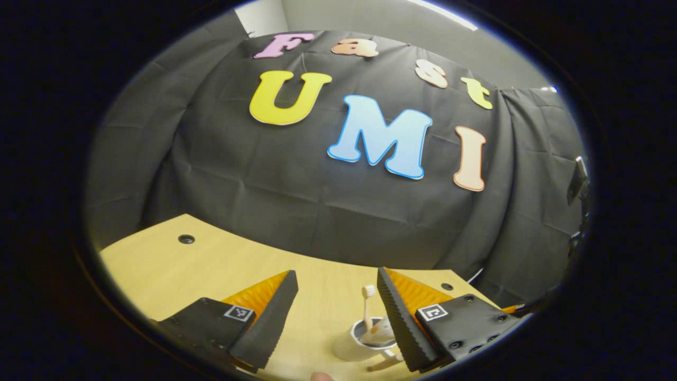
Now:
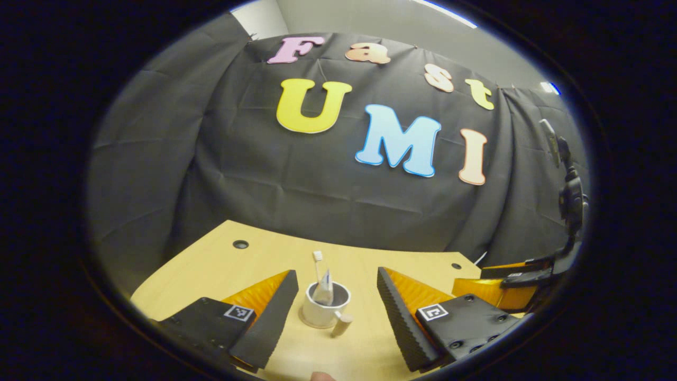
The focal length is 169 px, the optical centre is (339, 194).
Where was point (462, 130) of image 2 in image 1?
[457, 127]
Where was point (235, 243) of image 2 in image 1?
[181, 237]
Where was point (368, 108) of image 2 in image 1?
[347, 98]
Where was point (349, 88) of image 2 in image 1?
[328, 78]
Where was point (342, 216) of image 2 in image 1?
[307, 221]
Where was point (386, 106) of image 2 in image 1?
[368, 97]
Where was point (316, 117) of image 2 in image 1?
[288, 108]
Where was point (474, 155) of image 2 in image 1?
[471, 156]
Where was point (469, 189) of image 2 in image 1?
[465, 196]
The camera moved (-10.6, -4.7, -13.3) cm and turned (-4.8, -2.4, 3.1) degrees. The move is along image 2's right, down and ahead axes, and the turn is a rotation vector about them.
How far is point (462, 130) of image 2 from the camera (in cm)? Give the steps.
Same point in image 1: (457, 127)
Lens distortion: too large to triangulate
Estimated depth ~ 69.2 cm
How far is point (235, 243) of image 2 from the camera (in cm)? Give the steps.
Same point in image 1: (181, 237)
Lens distortion: too large to triangulate
Estimated depth ~ 51.4 cm
